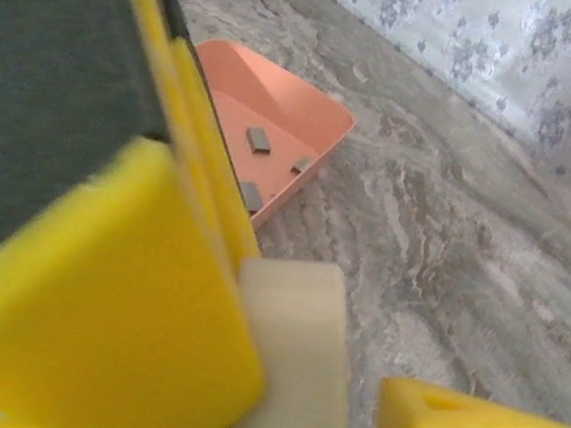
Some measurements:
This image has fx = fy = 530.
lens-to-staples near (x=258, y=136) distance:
39.8 cm
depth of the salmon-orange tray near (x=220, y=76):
42.6 cm
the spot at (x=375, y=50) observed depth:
60.8 cm
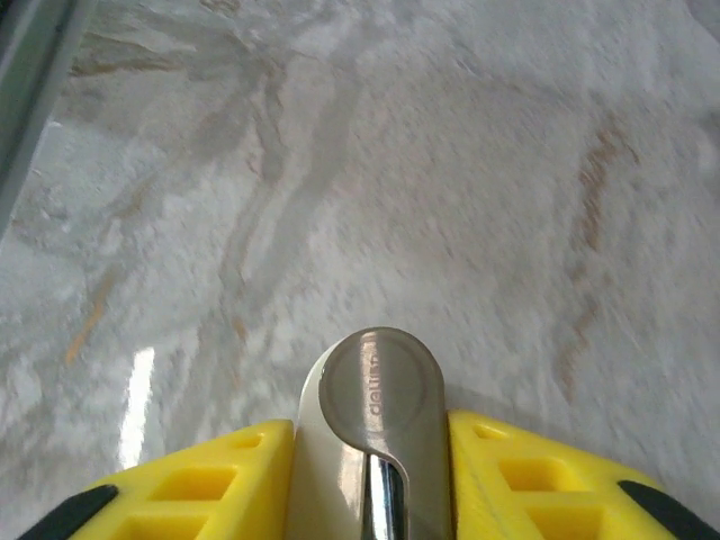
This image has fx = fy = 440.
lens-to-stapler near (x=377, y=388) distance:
7.8 cm
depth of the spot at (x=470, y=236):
14.7 cm
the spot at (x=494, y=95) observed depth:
18.2 cm
